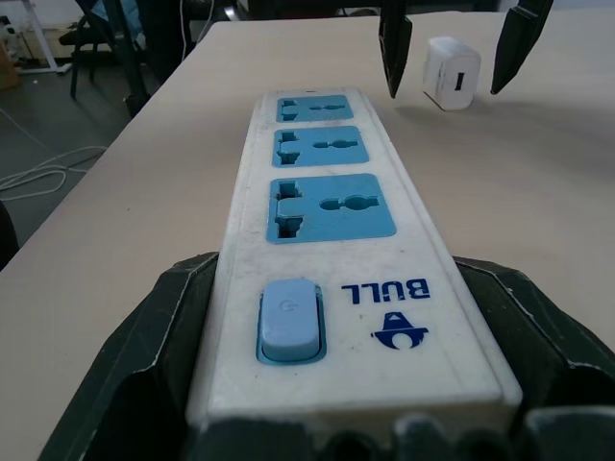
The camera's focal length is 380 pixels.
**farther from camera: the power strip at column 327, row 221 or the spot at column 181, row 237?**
Looks like the spot at column 181, row 237.

